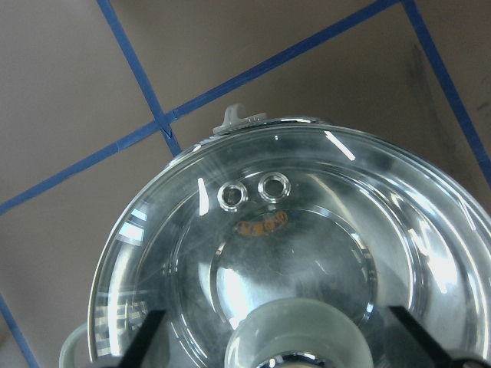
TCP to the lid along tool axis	6.5 centimeters
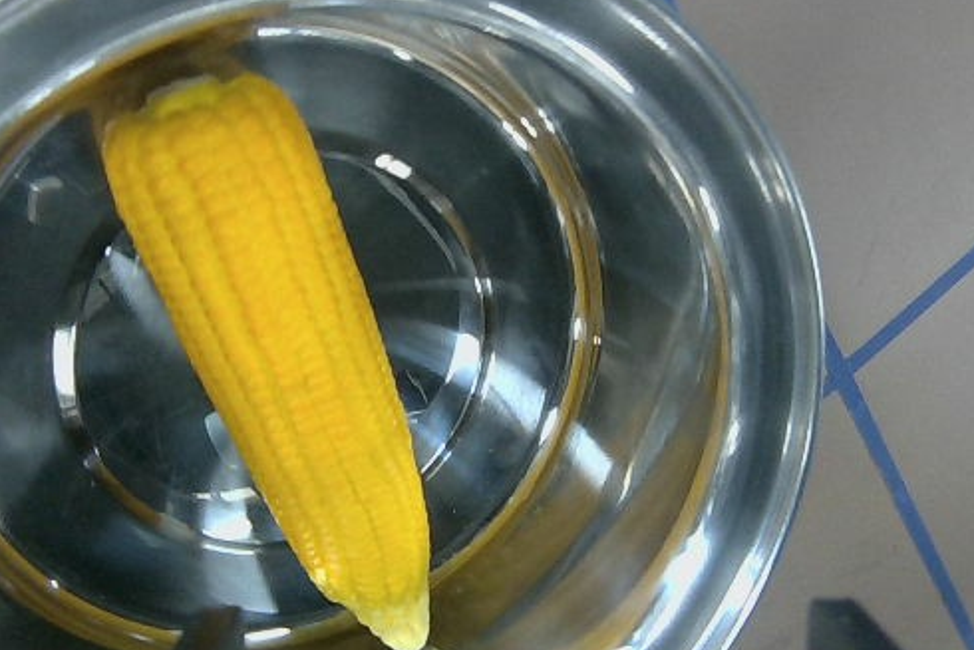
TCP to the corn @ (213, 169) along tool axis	5.4 centimeters
